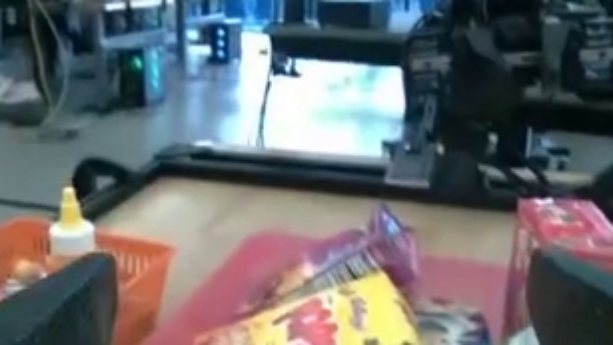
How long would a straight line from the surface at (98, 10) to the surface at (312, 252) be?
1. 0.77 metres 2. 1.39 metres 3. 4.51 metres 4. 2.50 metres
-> 3
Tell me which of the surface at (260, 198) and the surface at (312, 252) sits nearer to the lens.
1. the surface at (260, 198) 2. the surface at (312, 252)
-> 2
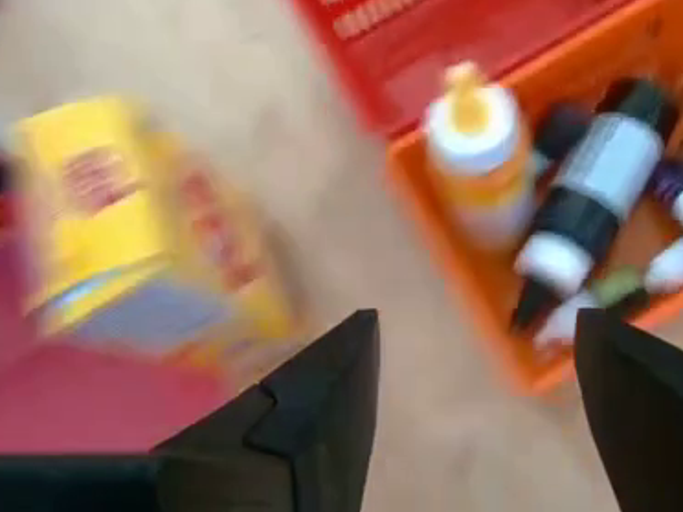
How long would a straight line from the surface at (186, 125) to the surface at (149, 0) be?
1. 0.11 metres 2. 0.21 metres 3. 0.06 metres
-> 1
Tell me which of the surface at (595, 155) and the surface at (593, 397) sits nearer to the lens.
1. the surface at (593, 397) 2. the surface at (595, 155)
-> 1
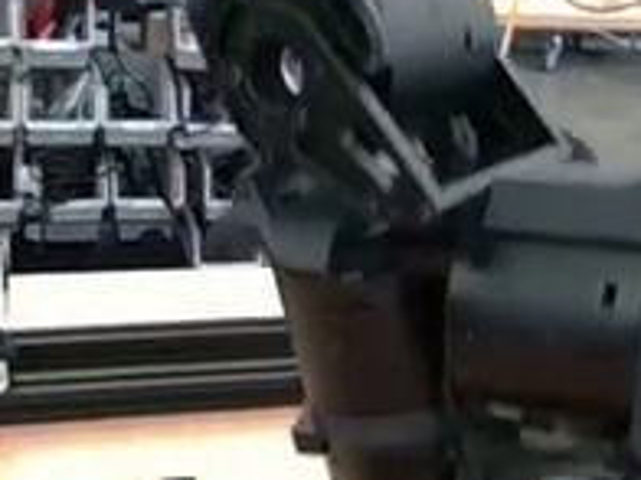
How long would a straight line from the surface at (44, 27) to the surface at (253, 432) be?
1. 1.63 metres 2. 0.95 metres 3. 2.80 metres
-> 1
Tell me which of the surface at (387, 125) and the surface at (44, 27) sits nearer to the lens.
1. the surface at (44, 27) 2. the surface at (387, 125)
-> 2
